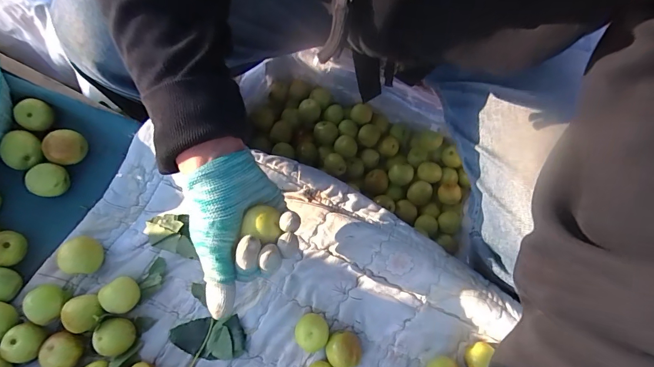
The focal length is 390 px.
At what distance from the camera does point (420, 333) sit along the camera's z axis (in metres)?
0.386

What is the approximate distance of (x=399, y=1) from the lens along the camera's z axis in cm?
21.6

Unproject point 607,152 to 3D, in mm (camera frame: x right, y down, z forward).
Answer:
(138, -15, 191)

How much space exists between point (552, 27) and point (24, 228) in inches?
19.56

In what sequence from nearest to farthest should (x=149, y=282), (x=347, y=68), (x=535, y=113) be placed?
1. (x=535, y=113)
2. (x=149, y=282)
3. (x=347, y=68)

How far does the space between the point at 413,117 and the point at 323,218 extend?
0.300m

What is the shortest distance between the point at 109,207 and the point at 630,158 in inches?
17.40

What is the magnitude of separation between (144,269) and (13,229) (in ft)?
0.476

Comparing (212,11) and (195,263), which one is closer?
(212,11)

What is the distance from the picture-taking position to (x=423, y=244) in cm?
41.0

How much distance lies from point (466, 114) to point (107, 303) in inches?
16.22

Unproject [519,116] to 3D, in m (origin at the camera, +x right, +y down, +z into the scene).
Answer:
(0.183, -0.064, 0.371)

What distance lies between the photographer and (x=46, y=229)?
16.10 inches

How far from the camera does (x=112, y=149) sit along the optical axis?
42.8 centimetres

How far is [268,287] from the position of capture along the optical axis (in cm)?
39.6

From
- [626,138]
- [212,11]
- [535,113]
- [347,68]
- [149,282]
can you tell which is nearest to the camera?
[626,138]

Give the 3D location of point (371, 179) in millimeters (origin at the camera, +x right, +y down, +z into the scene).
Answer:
(71, -5, 621)

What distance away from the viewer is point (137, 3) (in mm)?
292

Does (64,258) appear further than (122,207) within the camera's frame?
No

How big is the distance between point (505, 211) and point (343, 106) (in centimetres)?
38.2

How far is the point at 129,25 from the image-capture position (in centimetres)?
29.7

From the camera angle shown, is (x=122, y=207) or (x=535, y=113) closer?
(x=535, y=113)

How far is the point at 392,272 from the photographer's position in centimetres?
39.1
